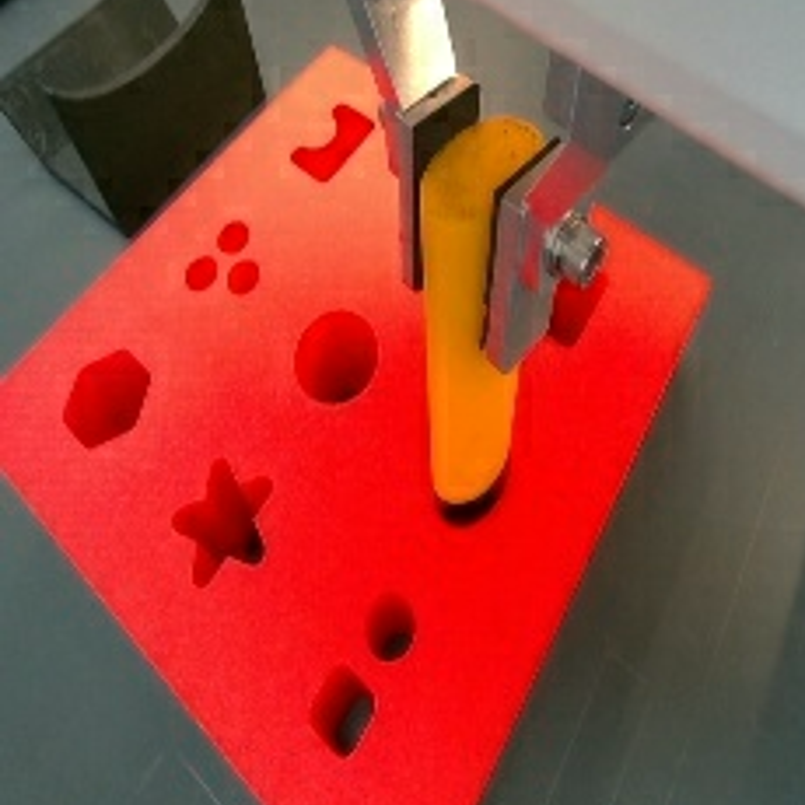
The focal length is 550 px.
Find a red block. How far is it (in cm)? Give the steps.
Location: (250, 498)
Opposite edges: (78, 304), (568, 596)
Size in the image = sqrt((568 - 78)**2 + (596 - 304)**2) = 570 px
True size ~ 22.8 cm
Depth = focal length * true size / size in the image = 550 * 22.8 / 570 = 22.0 cm
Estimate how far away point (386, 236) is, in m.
0.255
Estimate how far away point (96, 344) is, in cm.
23.5
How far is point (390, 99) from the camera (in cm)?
12.5
